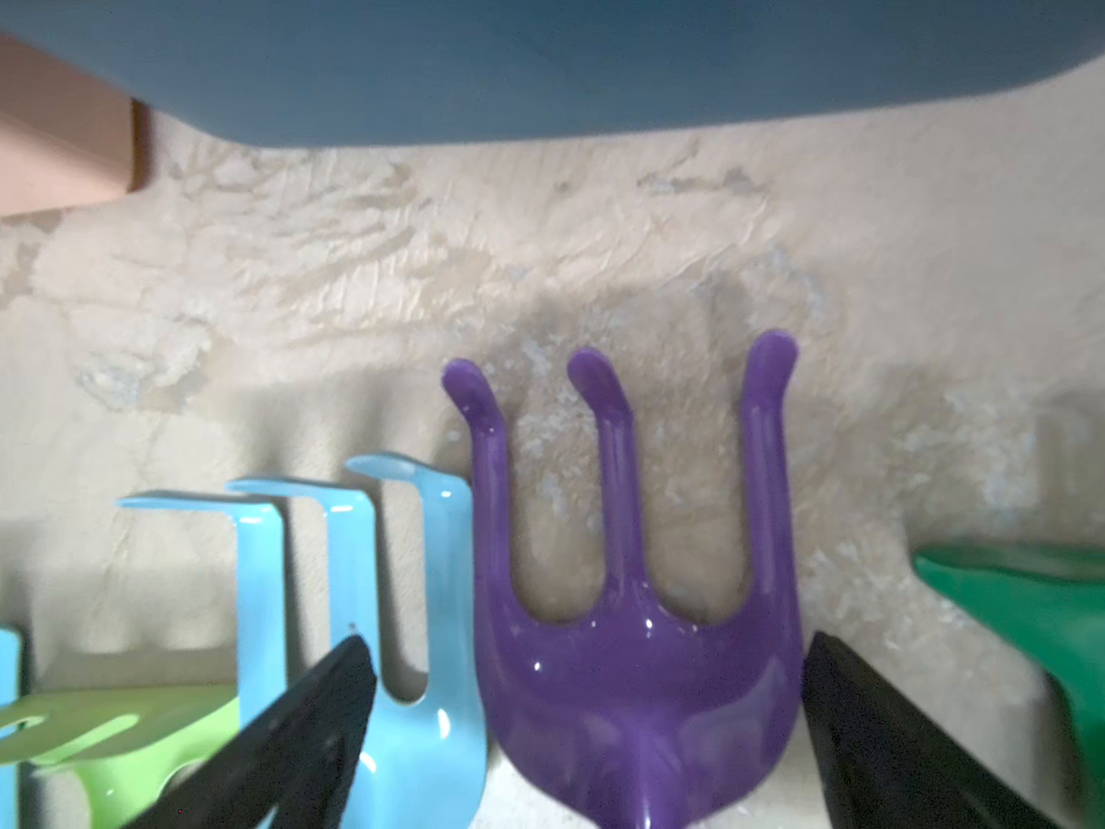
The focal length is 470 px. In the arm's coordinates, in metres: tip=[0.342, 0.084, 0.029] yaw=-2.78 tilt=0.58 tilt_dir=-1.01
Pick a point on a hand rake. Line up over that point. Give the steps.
Hand rake: at (635, 689)
Spot straight below the gripper: (597, 663)
Gap right in the picture ≈ 0.008 m
Gap up in the picture ≈ -0.004 m
Picture right, in the arm's axes = (cos(yaw), sin(yaw)) = (cos(-2.78), sin(-2.78)) = (-0.935, -0.354)
Picture up, in the arm's axes = (-sin(yaw), cos(yaw)) = (0.354, -0.935)
Move = gap right × picture right + gap up × picture up = 0.008 × (-0.935, -0.354) + (-0.004) × (0.354, -0.935) = (-0.009, 0.001) m
Goal = tip + move = (0.342, 0.084) + (-0.009, 0.001) = (0.333, 0.085) m
Distance to move = √((-0.009)² + 0.001²) = 0.009 m
Already lined up (within 0.02 m)? 0.009 < 0.02, so yes
